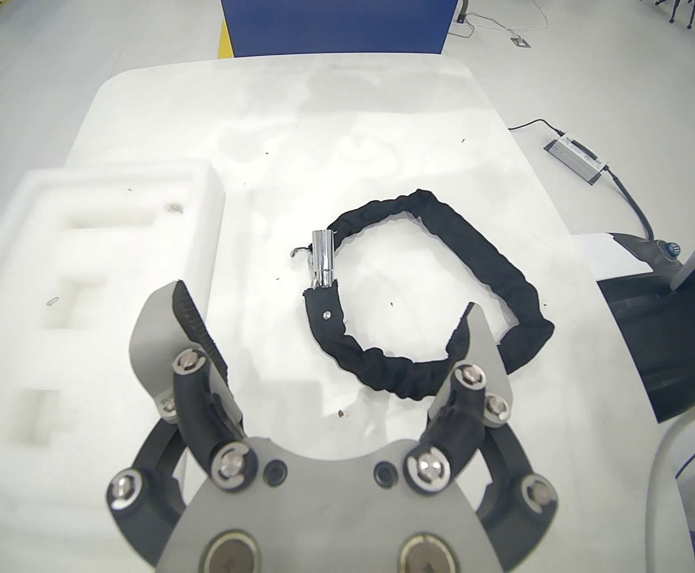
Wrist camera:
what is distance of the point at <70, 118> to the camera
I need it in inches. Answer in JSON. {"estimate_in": 47.3}
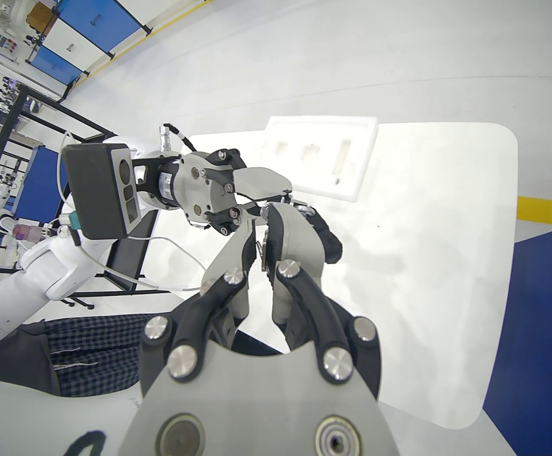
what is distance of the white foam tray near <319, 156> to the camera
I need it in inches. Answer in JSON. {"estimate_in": 20.9}
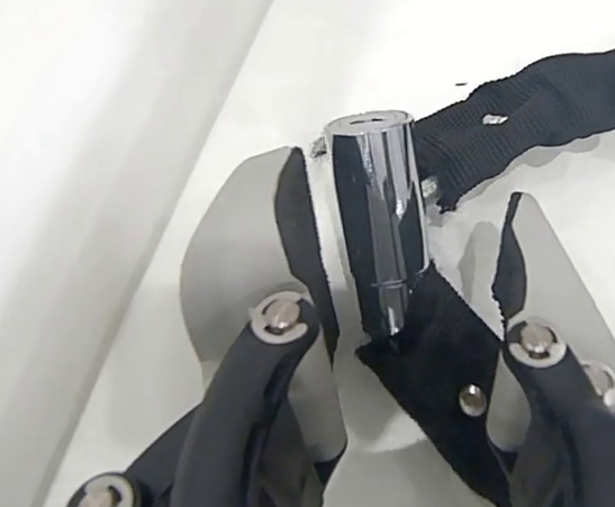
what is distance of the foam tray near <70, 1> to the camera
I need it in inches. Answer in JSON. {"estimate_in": 4.7}
